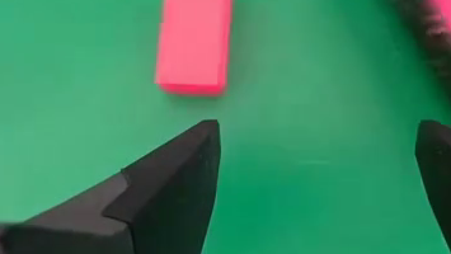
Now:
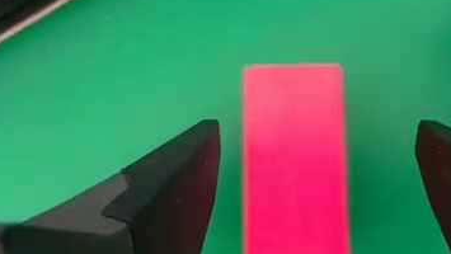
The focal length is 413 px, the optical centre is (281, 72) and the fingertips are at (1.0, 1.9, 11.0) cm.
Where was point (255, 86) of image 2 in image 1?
out of view
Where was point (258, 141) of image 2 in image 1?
[171, 7]
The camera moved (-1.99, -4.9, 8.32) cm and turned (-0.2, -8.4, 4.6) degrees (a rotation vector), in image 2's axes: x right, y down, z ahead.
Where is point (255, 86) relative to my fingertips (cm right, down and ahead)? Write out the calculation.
Match in image 1: out of view, so can't triangulate
Estimated depth ~ 12.8 cm
Right of the camera = (x - centre x) * depth / focal length = (255 - 281) * 12.8 / 413 = -0.8 cm
Down from the camera = (y - centre y) * depth / focal length = (86 - 72) * 12.8 / 413 = 0.4 cm
Offset = (right, down, depth) - fingertips = (-0.8, 0.4, 12.8) - (1.0, 1.9, 11.0) = (-1.8, -1.5, 1.8) cm
Between the fingers? no
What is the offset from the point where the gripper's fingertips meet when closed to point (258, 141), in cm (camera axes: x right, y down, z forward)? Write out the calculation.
Match in image 1: (171, 7)
Lens distortion: small
With the camera's turn undone = (171, 7) rotated by (0.2, 8.4, -4.6) degrees = (229, 14)
Parallax in y = 14 - 141 = -127 px
Pixels from centre = 14 - 72 = -58 px
Depth = (focal length * move down - pixels from centre * move ahead) / parallax = (413 * (-4.9) - (-58) * 8.32) / (-127) = (-2023.7 - (-482.56)) / (-127) = -1541.14 / (-127) = 12.1 cm
Right of the camera = (x - centre x) * depth / focal length = (258 - 281) * 12.1 / 413 = -0.7 cm
Down from the camera = (y - centre y) * depth / focal length = (141 - 72) * 12.1 / 413 = 2.0 cm
Offset = (right, down, depth) - fingertips = (-0.7, 2.0, 12.1) - (1.0, 1.9, 11.0) = (-1.7, 0.1, 1.1) cm
Between the fingers? maybe
